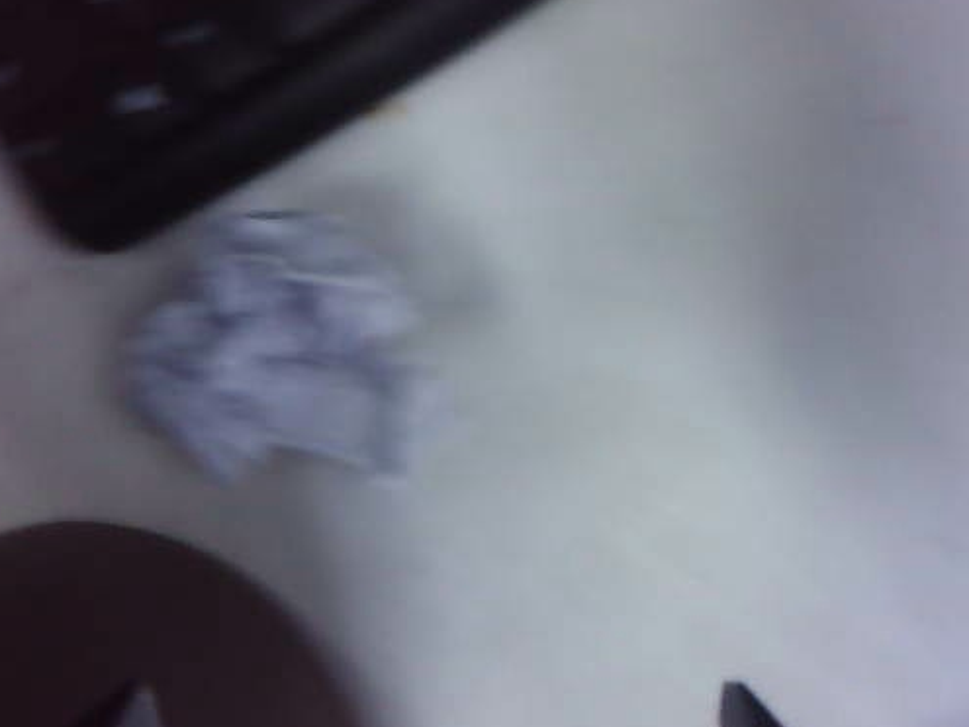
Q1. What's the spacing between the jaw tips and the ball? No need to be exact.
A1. 5 inches

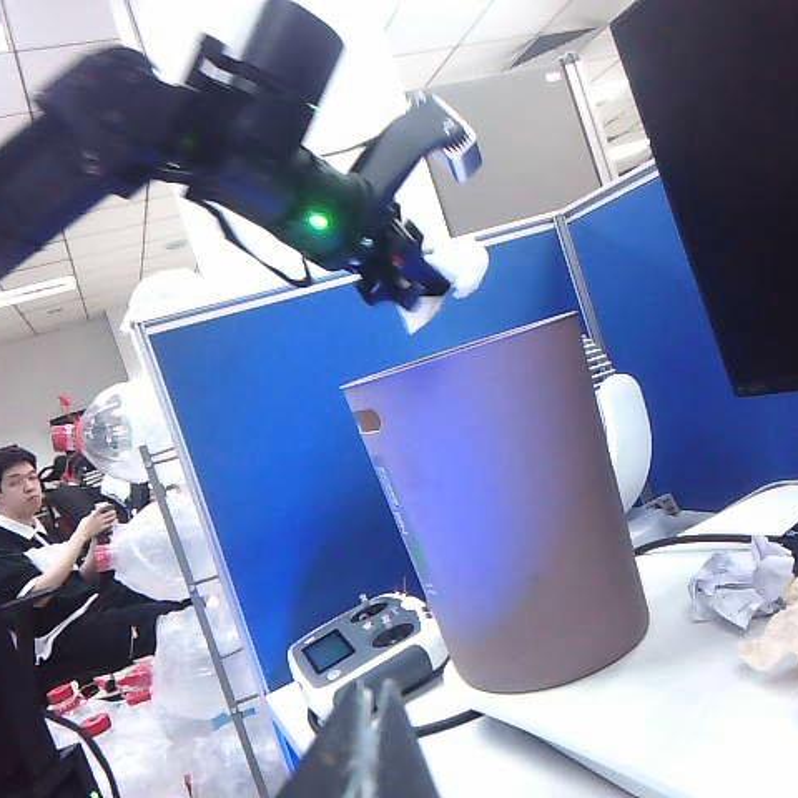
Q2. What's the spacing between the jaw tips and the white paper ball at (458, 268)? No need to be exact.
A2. 17 inches

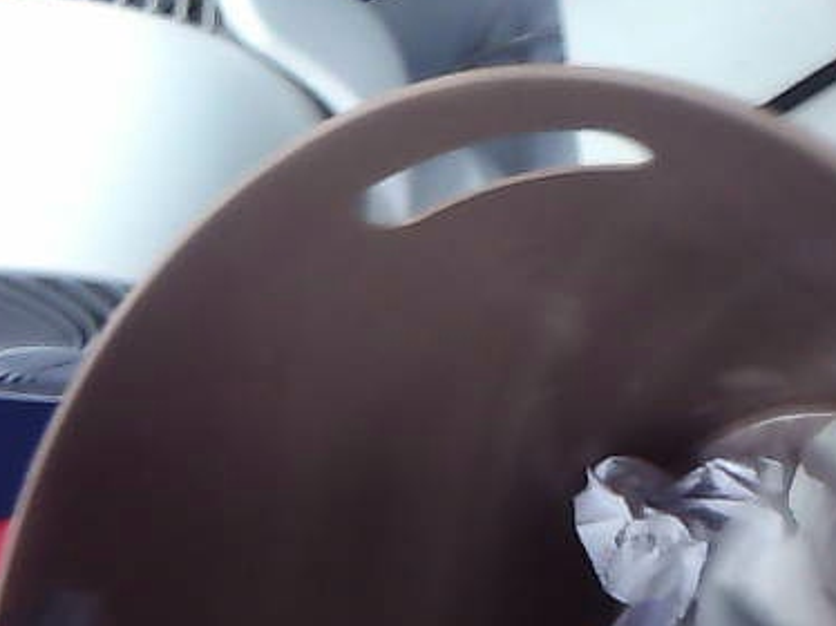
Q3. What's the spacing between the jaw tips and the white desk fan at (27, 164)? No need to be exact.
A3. 10 inches

